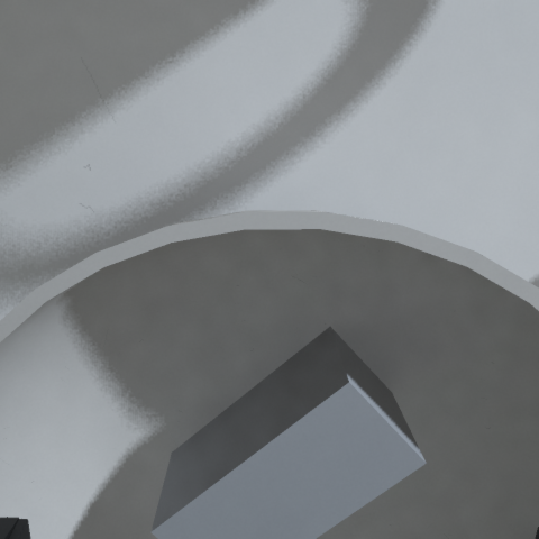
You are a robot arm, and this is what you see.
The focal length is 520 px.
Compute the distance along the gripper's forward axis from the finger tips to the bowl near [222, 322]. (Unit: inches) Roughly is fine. 2
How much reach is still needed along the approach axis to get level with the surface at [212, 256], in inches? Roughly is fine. 1
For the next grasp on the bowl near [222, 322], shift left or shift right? left
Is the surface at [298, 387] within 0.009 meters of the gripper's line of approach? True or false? False.
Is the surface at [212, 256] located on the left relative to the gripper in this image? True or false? True.
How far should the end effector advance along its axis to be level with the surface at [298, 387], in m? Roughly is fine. 0.03
